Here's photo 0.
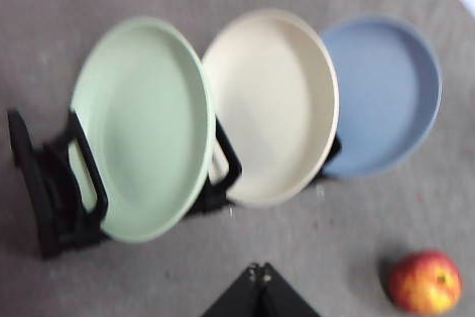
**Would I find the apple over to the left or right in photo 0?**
Right.

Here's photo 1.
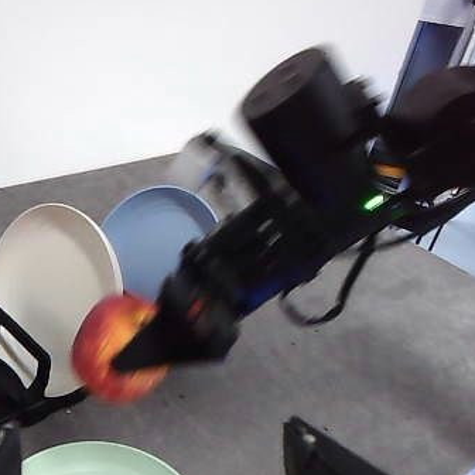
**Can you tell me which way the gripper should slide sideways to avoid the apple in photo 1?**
Right.

